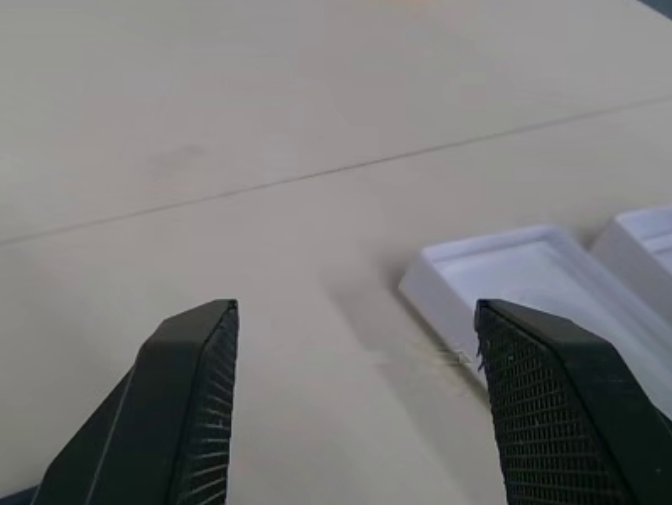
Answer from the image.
Pixel 189,406 appears at a camera distance of 0.067 metres.
In this image, the depth of pixel 488,370 is roughly 0.100 metres.
From where the picture was taken, pixel 525,404 is about 0.084 metres away.
Measured from the camera, pixel 401,211 sits behind pixel 627,399 by 0.236 metres.
The actual distance between pixel 189,406 and pixel 401,211 is close to 0.246 metres.
Looking through the camera, pixel 559,355 is about 0.077 metres away.
In this image, the depth of pixel 144,242 is roughly 0.254 metres.
The estimated distance from pixel 488,370 to pixel 144,242 is 0.184 metres.
